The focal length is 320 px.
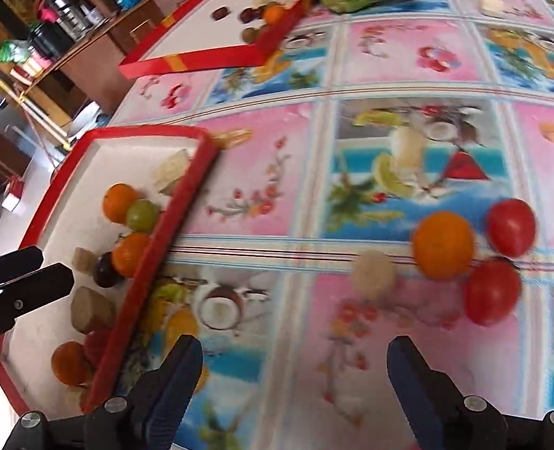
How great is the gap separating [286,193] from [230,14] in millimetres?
375

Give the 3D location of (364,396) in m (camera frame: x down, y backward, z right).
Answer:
(0.089, -0.145, 0.045)

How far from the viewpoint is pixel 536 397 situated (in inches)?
4.21

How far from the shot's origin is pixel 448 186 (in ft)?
0.602

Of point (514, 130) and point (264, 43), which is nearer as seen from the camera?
point (514, 130)

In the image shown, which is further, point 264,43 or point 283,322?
point 264,43

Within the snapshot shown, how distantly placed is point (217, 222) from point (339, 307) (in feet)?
0.366

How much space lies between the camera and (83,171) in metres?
0.338

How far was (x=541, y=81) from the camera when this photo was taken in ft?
0.629

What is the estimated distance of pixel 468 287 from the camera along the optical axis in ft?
0.440

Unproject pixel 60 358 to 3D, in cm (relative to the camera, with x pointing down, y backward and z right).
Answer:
(9.6, -18.8, -16.8)

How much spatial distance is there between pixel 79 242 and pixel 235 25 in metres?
0.350

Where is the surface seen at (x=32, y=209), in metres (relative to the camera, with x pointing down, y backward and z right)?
(-0.186, -2.134, -2.075)

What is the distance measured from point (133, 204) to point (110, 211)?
2.4cm

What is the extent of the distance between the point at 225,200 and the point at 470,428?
219mm

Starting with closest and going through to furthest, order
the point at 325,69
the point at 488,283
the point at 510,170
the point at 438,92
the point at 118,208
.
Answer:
the point at 488,283 < the point at 510,170 < the point at 438,92 < the point at 118,208 < the point at 325,69

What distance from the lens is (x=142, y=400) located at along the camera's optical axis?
0.073m

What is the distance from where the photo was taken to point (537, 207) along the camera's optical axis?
0.153m

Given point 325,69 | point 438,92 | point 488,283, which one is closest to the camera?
point 488,283

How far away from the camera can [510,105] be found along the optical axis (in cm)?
19.2

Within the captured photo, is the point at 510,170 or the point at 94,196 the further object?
the point at 94,196

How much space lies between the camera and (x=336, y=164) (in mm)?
222

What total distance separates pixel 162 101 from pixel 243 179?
20.6 cm
